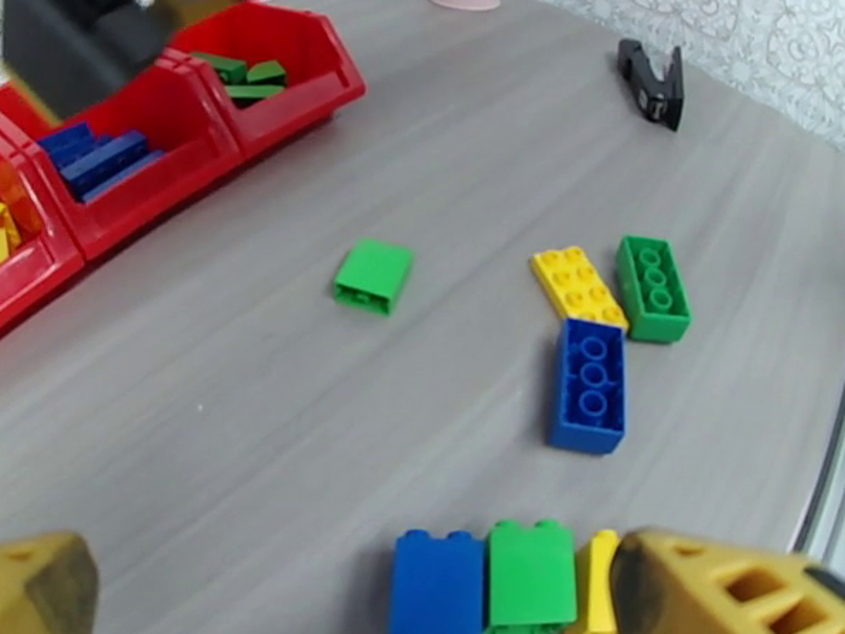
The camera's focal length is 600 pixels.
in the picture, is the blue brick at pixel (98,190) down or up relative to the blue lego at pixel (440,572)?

Up

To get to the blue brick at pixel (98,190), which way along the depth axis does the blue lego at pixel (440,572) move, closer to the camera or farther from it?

Farther

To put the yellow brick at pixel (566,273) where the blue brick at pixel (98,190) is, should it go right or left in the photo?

Left

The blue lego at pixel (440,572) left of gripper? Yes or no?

No

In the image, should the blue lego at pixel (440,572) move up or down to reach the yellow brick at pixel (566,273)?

Up

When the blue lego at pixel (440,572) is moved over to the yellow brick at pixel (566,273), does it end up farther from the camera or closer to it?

Farther

